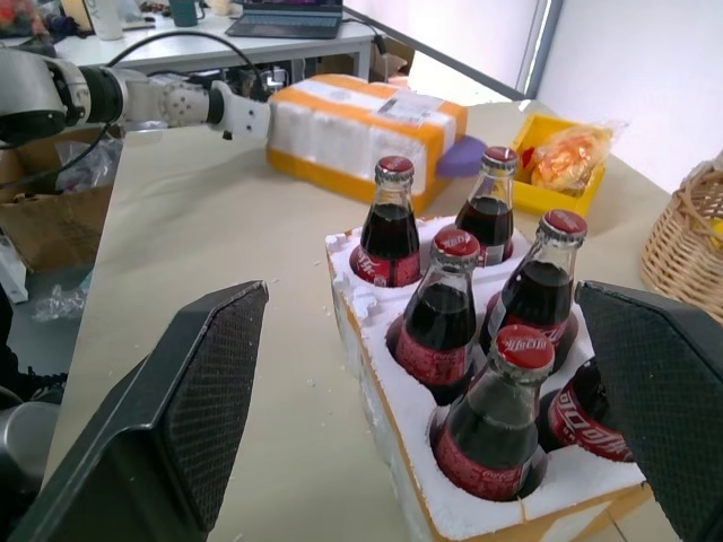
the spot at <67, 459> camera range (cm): 5.4
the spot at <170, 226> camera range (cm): 55.9
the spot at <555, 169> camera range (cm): 57.6
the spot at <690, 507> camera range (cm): 6.6
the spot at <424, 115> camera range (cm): 57.4
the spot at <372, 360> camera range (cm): 28.6
